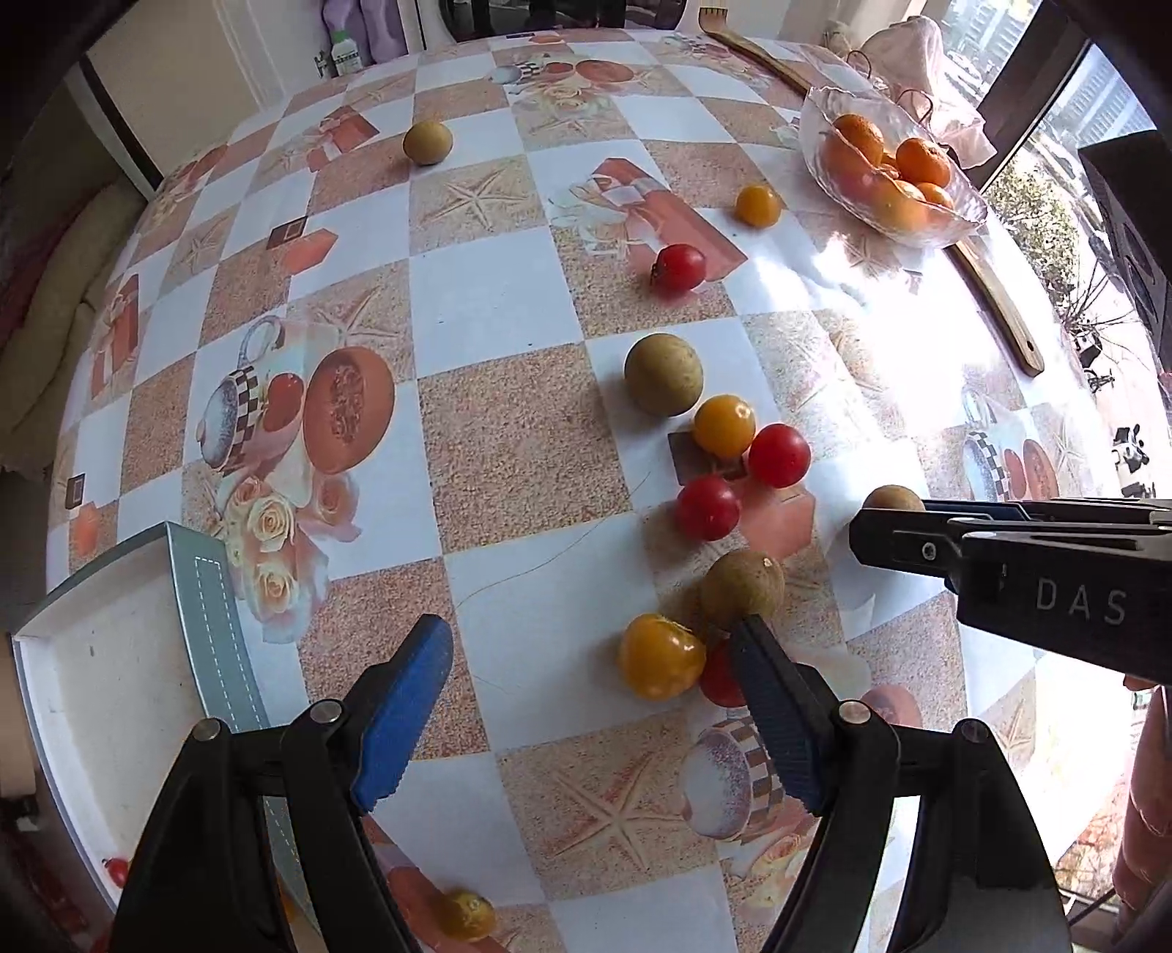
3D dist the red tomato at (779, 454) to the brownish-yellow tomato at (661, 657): 73 mm
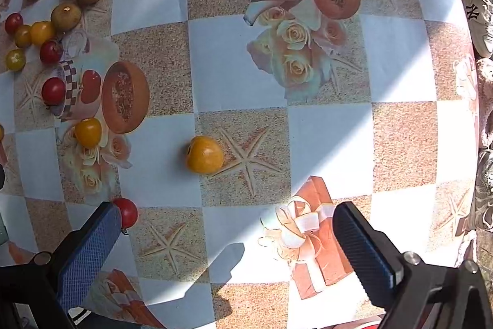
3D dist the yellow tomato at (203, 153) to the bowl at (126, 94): 75 mm
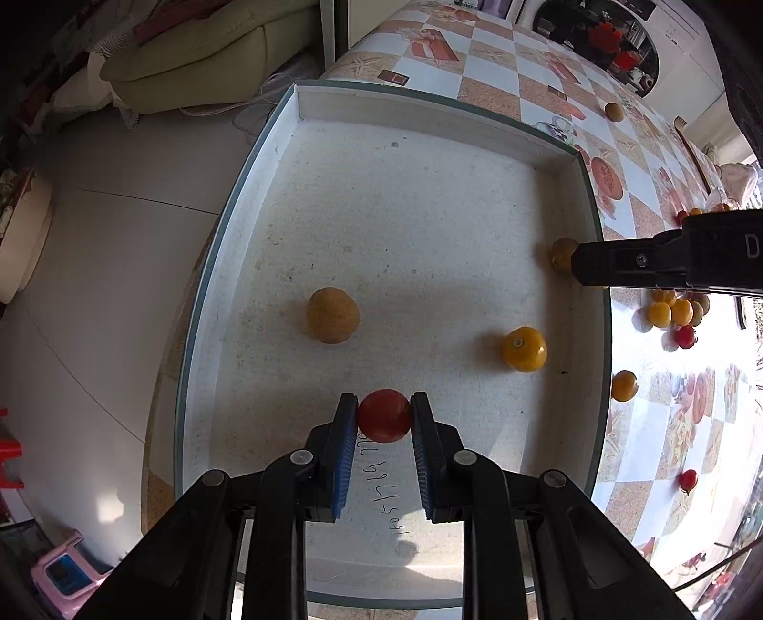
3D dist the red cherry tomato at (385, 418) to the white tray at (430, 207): 122 mm
